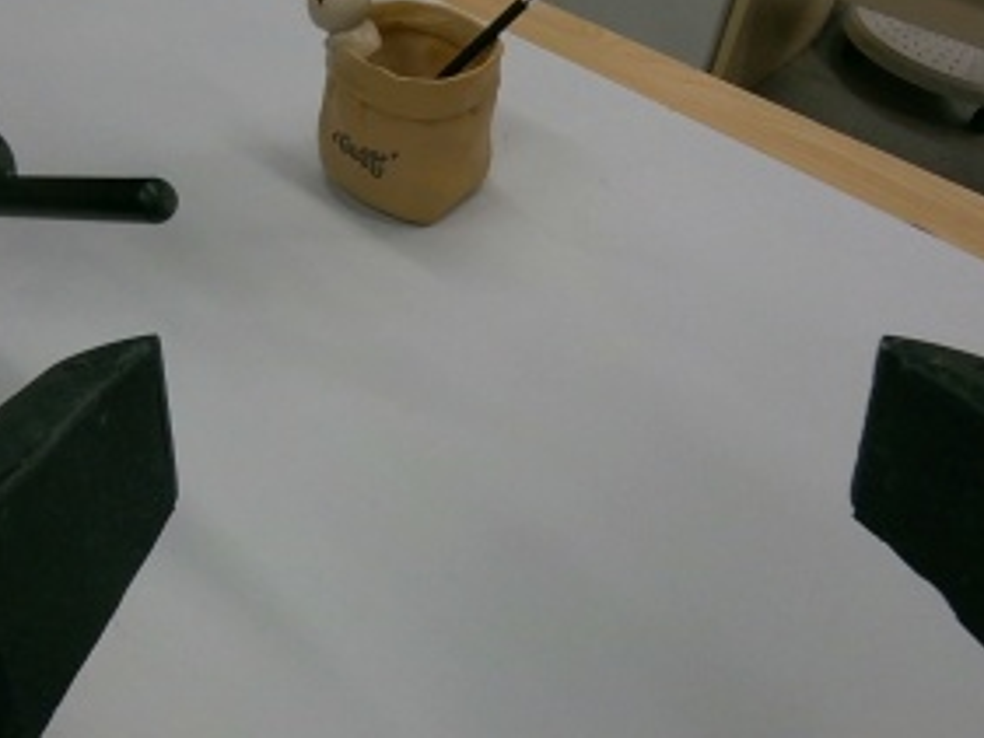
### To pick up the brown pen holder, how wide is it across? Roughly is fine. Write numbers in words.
Eight centimetres.

